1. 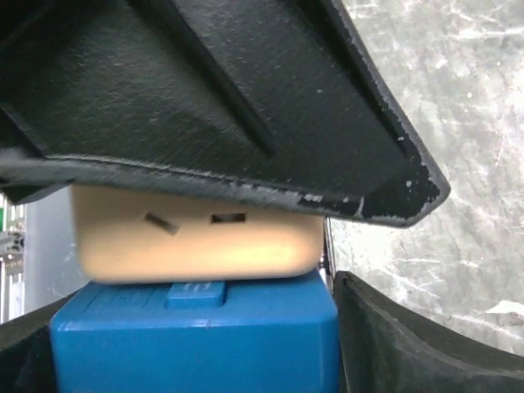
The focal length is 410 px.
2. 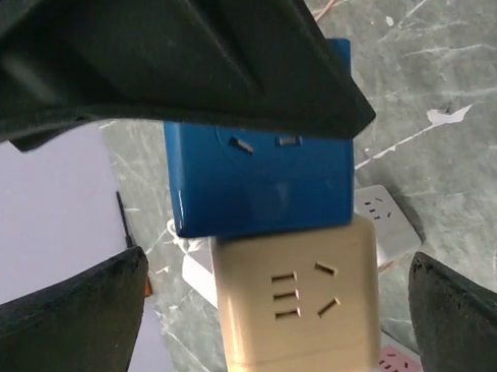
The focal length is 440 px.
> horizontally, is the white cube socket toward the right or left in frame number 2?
right
